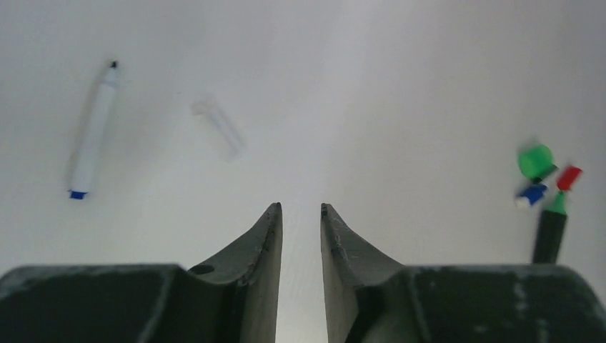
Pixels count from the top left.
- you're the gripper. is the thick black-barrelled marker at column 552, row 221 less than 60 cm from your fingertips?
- yes
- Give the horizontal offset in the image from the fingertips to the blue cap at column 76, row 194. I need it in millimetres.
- 135 mm to the left
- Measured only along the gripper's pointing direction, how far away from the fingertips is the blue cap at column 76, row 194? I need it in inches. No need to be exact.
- 1 in
